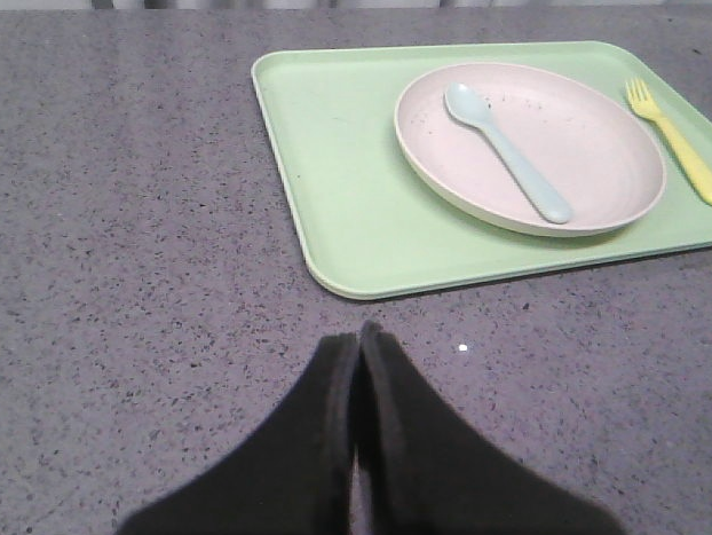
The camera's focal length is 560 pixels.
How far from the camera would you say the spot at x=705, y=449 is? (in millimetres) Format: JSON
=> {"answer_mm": 294}
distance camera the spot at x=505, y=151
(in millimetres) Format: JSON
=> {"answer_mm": 416}
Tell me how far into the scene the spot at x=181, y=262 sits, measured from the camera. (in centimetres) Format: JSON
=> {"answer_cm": 33.1}
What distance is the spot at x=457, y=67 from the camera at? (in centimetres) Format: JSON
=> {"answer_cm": 46.5}
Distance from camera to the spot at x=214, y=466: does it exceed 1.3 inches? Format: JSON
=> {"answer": true}
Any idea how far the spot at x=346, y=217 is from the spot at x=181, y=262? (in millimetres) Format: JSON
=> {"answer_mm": 108}
